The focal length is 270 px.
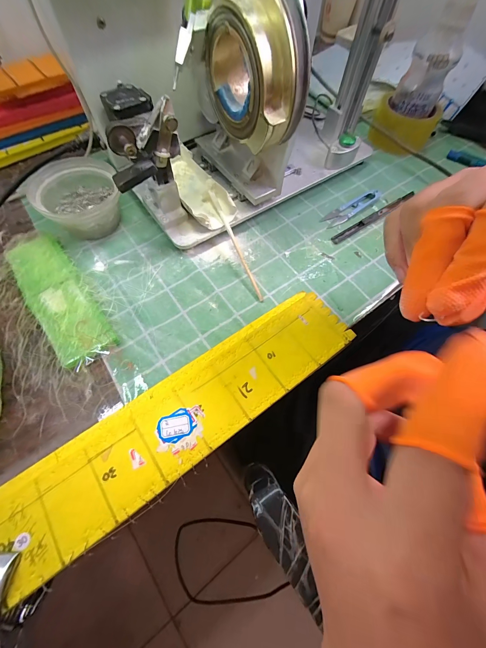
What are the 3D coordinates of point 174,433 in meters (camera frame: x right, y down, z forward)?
(-0.058, 0.093, 0.225)

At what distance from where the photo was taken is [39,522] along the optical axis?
0.20 m

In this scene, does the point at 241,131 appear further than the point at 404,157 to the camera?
No

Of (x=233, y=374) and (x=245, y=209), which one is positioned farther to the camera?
(x=245, y=209)

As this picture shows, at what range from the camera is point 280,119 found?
0.24m

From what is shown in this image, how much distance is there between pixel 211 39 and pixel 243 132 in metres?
0.07

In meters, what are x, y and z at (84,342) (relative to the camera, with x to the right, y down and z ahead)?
(-0.161, 0.019, 0.271)

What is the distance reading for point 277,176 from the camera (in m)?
0.33

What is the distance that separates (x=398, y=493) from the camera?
0.09 meters

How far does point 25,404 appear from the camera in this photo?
0.26m

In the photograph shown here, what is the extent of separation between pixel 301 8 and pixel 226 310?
0.830 ft

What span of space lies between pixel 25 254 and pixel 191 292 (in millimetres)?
200

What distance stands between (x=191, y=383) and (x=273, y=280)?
16.2 centimetres

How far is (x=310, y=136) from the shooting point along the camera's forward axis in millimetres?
417

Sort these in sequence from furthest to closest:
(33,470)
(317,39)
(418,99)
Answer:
(317,39) → (418,99) → (33,470)

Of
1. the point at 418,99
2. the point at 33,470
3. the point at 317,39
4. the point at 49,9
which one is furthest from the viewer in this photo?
the point at 317,39

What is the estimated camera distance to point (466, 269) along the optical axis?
0.12 metres

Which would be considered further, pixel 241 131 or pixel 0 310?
pixel 0 310

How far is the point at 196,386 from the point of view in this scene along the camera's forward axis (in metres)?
0.24

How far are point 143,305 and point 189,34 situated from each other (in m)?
0.24

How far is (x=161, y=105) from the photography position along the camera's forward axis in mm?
223

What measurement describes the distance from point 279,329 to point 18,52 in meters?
0.54

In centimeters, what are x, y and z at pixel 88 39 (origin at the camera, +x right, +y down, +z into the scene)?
(-15.5, -28.7, 26.8)
